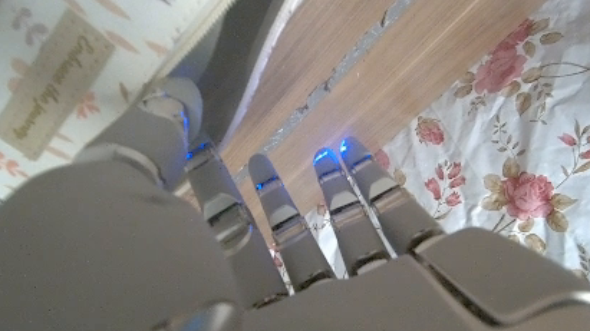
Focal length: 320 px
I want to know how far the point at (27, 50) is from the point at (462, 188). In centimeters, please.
44.1
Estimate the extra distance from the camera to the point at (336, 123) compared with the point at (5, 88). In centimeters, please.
21.0
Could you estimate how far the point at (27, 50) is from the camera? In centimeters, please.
11.6
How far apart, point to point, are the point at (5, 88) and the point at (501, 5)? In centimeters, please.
39.8
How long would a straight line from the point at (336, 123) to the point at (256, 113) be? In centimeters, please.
11.7
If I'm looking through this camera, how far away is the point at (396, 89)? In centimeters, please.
35.0
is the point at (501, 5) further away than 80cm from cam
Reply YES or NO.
NO
